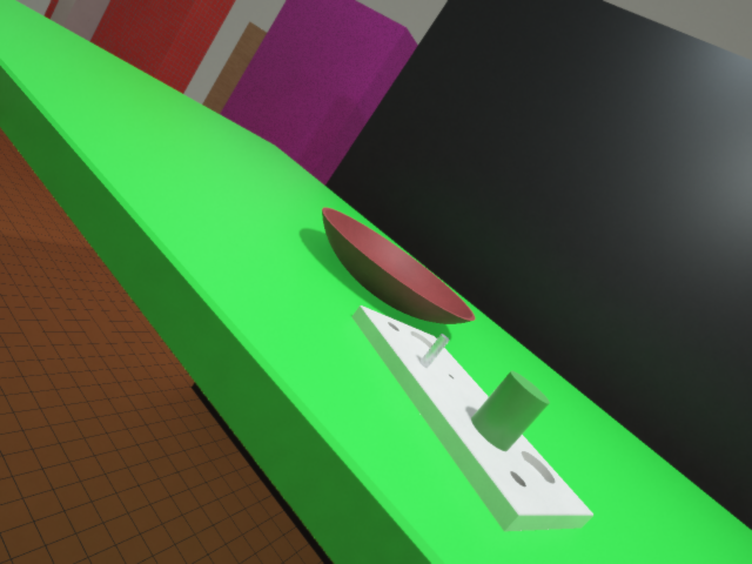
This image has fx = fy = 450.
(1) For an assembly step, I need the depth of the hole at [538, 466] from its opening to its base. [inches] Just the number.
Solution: 0.2
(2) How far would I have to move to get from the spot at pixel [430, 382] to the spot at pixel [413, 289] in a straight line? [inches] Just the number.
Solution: 3.5
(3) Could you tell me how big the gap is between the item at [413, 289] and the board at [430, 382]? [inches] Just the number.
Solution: 0.6
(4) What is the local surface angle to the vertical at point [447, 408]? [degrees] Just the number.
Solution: 89
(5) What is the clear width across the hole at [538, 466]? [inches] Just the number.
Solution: 0.8
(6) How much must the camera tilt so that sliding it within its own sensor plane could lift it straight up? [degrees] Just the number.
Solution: 12
